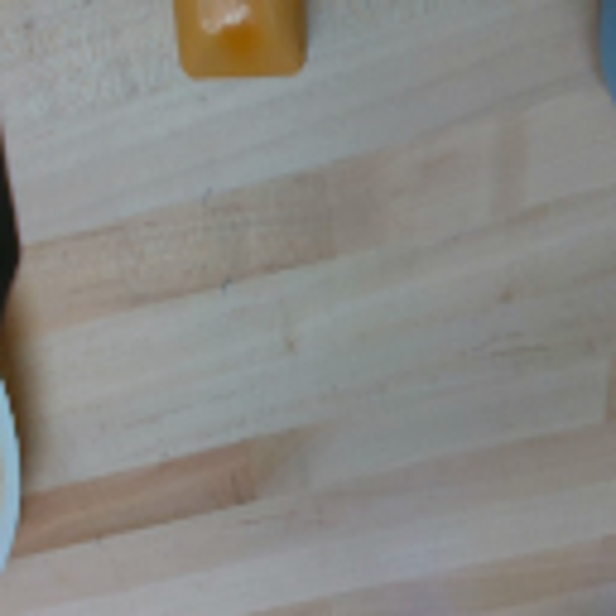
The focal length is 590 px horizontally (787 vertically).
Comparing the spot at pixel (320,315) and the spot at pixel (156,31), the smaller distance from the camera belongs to the spot at pixel (156,31).
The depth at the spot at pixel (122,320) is 0.292 metres.
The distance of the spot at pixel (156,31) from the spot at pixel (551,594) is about 0.345 metres.
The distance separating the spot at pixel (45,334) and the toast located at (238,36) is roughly 0.157 metres.
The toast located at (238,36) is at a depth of 0.211 metres.
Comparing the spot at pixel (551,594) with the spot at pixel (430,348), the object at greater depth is the spot at pixel (551,594).
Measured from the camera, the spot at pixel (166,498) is 0.342 metres away.
